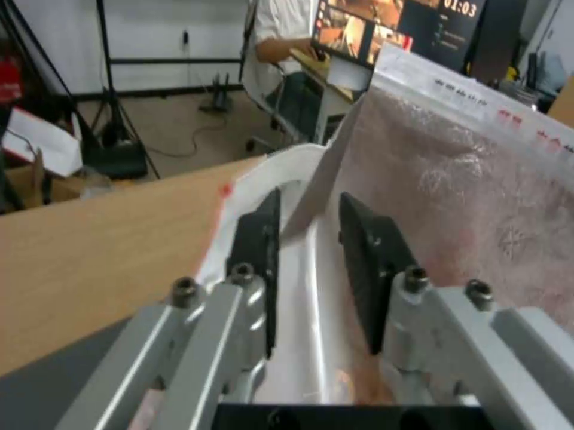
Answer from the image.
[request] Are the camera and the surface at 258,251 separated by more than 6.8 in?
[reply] nope
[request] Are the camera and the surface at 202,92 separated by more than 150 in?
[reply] nope
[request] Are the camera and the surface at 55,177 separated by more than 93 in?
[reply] nope
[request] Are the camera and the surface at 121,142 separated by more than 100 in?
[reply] nope
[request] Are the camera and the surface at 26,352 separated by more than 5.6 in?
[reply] yep
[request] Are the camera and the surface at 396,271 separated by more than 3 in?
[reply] yep
